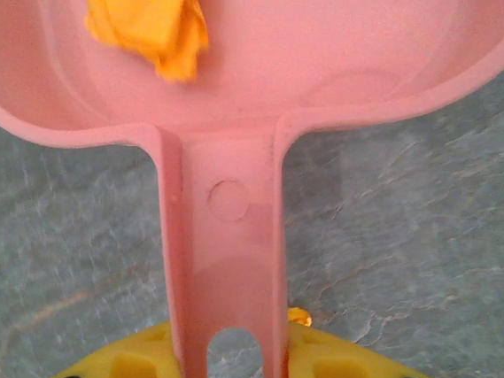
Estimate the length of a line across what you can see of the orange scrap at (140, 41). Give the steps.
Physical size ≈ 3.2 cm
Edges: (99, 41), (207, 41)
Size in pixels = 207 − 99 = 108 px
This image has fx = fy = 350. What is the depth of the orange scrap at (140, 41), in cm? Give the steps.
Depth = focal length × physical size / size in pixels = 350 × 3.2 / 108 = 10.4 cm
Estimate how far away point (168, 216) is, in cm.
6.9
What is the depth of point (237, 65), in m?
0.10
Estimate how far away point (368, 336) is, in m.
0.24
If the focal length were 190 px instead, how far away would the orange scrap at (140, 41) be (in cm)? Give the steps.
Depth = focal length × physical size / size in pixels = 190 × 3.2 / 108 = 5.6 cm
